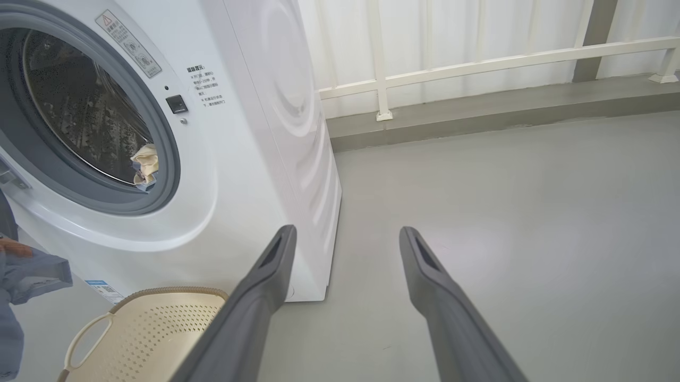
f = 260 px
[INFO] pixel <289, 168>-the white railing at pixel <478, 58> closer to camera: pixel <289, 168>
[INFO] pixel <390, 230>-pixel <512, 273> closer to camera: pixel <512, 273>
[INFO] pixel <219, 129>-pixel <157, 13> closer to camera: pixel <157, 13>
